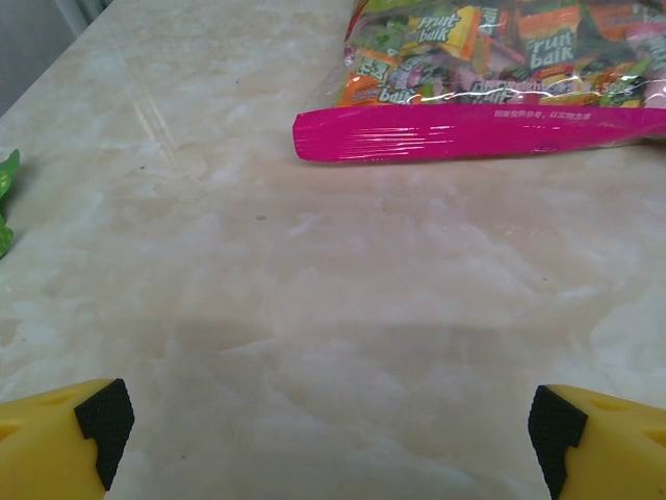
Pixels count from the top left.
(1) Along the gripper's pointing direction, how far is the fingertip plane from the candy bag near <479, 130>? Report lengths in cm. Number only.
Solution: 11.8
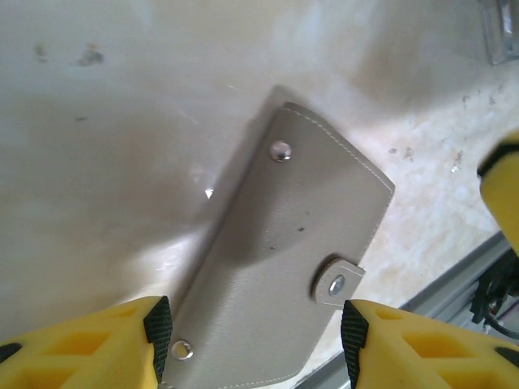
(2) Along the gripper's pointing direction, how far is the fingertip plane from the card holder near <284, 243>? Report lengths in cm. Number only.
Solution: 2.8
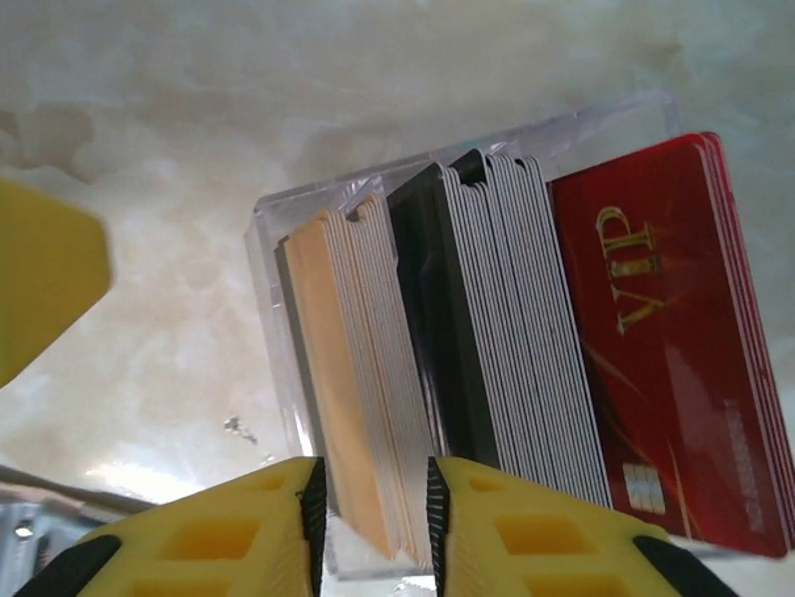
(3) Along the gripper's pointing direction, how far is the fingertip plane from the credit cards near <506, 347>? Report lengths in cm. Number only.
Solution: 2.3
